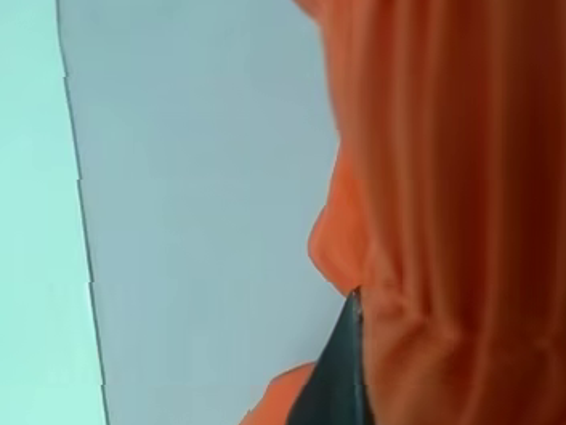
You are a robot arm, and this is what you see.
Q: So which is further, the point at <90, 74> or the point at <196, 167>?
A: the point at <90, 74>
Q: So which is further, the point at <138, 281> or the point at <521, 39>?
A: the point at <138, 281>
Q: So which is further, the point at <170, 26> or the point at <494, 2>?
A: the point at <170, 26>
